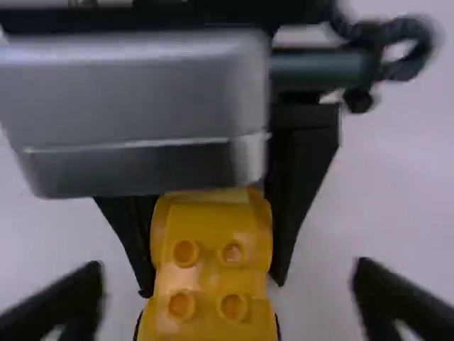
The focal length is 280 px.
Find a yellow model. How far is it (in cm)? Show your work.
Location: (211, 238)
Edge pixels: (154, 264), (269, 264)
Size in the image = 269 − 154 = 115 px
Actual size ≈ 4.7 cm
Distance = focal length × actual size ÷ size in the image = 280 × 4.7 ÷ 115 = 11.4 cm
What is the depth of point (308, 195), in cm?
11.0
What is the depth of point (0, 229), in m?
0.16
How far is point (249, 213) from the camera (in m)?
0.11
